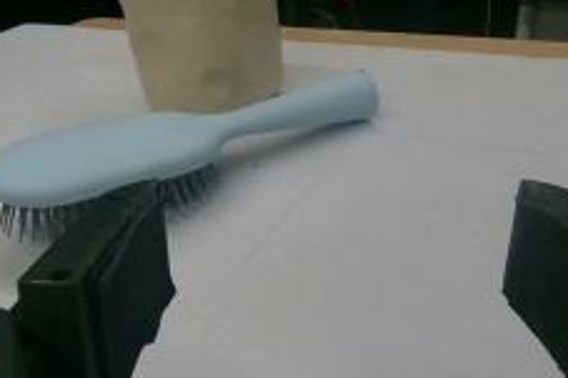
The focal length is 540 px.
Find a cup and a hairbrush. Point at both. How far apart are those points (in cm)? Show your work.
Cup: pixel (203, 21), depth ≈ 31.3 cm
Hairbrush: pixel (141, 153), depth ≈ 25.9 cm
Offset in the image plane ≈ 8.4 cm
Depth offset = 31.3 - 25.9 = 5.4 cm
Straight-line distance = sqrt(offset in the image plane^2 + depth offset^2) = sqrt(8.4^2 + 5.4^2) = 10.0 cm
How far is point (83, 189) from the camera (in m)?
0.242
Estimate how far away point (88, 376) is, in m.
0.072
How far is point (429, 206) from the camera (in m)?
0.264
